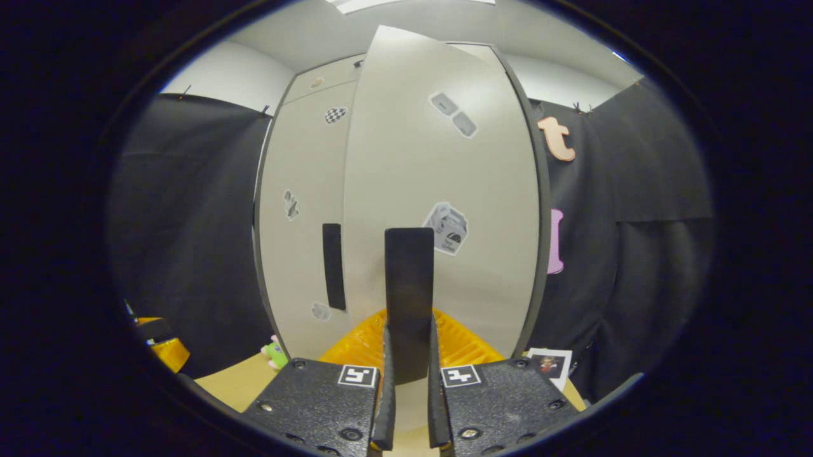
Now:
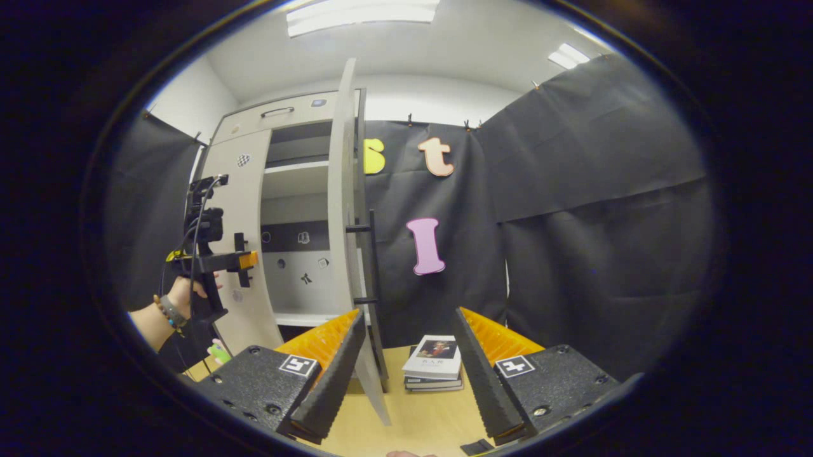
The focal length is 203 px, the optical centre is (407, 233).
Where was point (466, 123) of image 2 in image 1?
[576, 105]
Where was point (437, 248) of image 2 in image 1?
[559, 245]
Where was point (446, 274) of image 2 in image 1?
[562, 276]
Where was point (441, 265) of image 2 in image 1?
[560, 266]
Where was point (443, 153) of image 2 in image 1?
[563, 136]
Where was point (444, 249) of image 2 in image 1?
[566, 246]
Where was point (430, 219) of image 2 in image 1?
[556, 211]
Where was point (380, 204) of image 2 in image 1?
hidden
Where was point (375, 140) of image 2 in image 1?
hidden
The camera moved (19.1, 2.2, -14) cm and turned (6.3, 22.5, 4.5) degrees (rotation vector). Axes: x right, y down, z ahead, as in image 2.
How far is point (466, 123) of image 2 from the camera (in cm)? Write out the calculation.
Same point in image 1: (576, 105)
Lens distortion: too large to triangulate
Depth ≈ 115.7 cm
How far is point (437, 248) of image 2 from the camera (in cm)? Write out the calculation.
Same point in image 1: (559, 245)
Lens distortion: too large to triangulate
Depth ≈ 102.8 cm
